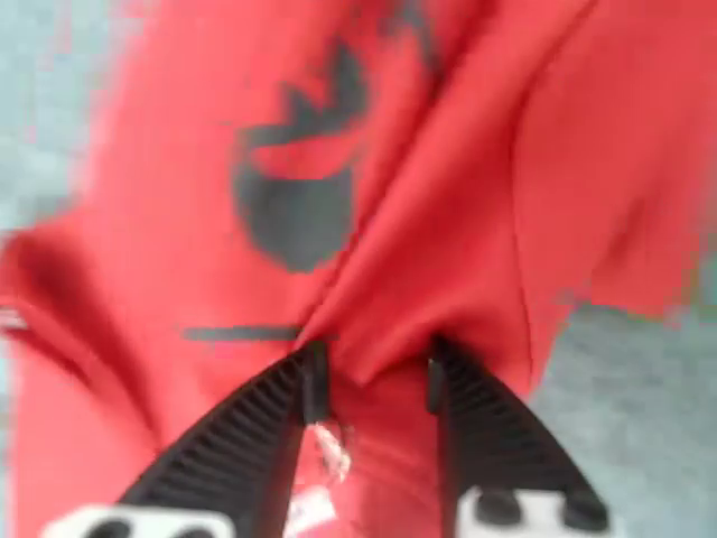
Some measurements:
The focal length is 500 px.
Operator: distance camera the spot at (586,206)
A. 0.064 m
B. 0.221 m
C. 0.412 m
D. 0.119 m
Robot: D
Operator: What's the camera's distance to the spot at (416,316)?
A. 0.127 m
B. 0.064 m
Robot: A
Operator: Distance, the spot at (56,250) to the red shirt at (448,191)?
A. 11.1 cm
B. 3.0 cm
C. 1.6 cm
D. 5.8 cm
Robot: A
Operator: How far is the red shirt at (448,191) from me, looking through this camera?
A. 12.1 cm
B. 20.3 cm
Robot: A
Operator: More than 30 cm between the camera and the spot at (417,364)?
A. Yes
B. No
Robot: B
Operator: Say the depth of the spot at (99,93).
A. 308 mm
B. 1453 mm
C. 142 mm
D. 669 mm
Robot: C
